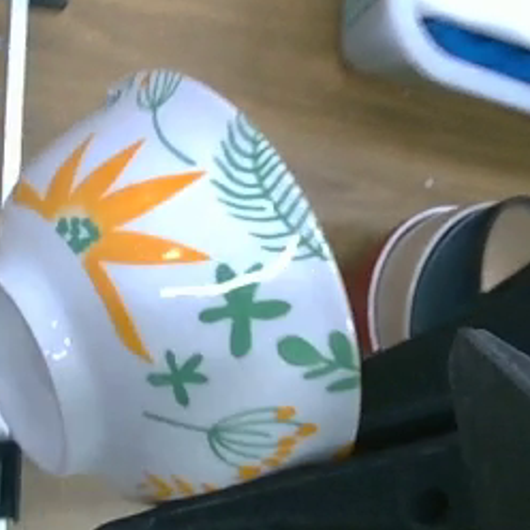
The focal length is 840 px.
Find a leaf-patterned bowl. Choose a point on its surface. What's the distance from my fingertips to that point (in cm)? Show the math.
Where the fingertips would meet: at (213, 351), depth: about 14.9 cm
Leaf-patterned bowl: at (161, 315), depth: about 17.7 cm
Ahead = object depth - fingertip depth = 17.7 - 14.9 = 2.8 cm
Right of the fingertips: about -1.2 cm
Down from the fingertips: about -0.4 cm
Distance = sqrt(ahead^2 + right^2 + down^2) = sqrt(2.8^2 + (-1.2)^2 + (-0.4)^2) = 3.1 cm
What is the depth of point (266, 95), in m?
0.47
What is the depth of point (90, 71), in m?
0.43
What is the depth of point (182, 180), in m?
0.18
